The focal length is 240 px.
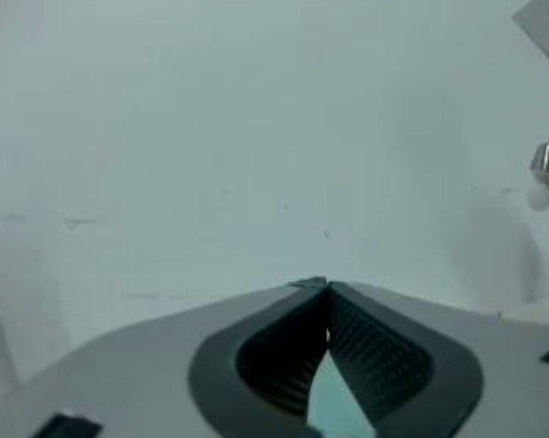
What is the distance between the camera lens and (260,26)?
1.483 ft

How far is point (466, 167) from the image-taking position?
0.42 m

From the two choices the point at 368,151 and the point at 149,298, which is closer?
the point at 368,151

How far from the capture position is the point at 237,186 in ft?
1.55

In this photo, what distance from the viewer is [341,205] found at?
455 mm

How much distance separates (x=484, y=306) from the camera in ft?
1.42

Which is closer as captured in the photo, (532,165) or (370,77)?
(532,165)

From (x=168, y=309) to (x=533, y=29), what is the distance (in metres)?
1.28

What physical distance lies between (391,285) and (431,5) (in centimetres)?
73.7

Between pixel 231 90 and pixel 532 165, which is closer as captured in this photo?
pixel 532 165

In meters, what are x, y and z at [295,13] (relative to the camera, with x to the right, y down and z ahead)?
(0.028, -0.479, 0.442)

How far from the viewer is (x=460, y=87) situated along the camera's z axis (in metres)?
0.41

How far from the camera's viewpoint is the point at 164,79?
1.578ft

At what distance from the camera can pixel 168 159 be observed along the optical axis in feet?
1.60

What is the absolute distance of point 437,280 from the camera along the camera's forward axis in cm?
44.2

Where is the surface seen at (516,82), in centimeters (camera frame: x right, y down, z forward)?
(65.8, -35.5, 38.6)

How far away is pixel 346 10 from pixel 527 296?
877 millimetres

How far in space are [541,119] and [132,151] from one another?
1.07 metres

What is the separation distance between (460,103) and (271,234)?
1.727 feet

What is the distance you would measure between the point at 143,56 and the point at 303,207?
52.3 centimetres

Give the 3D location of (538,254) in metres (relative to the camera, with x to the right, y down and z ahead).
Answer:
(0.663, 0.136, 0.409)
